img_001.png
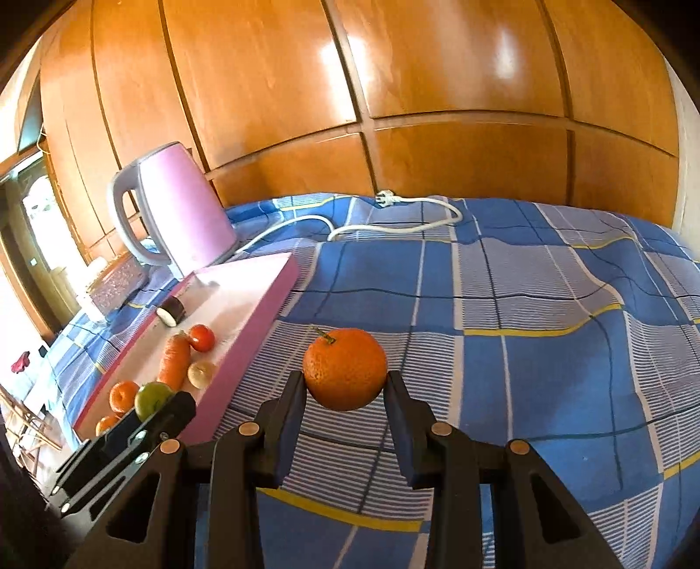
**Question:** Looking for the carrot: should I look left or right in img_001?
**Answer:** Left.

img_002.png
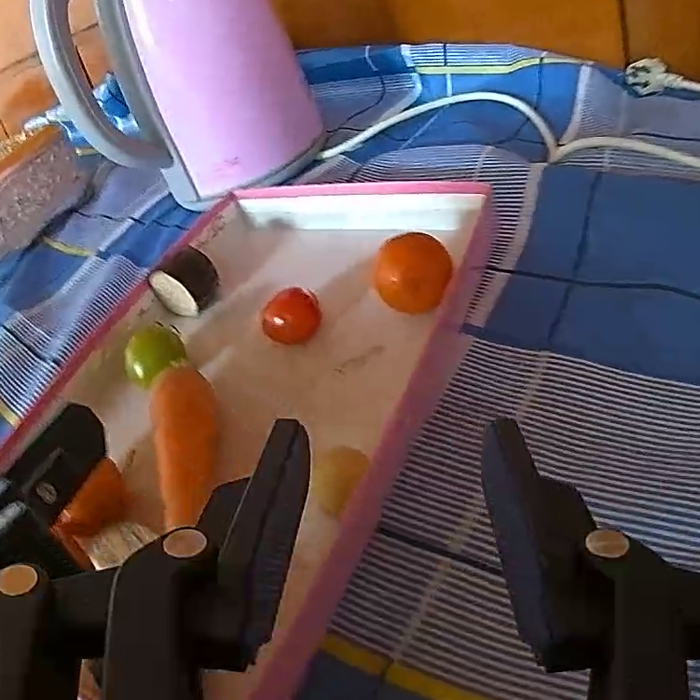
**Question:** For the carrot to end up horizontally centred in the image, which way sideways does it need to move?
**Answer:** Right.

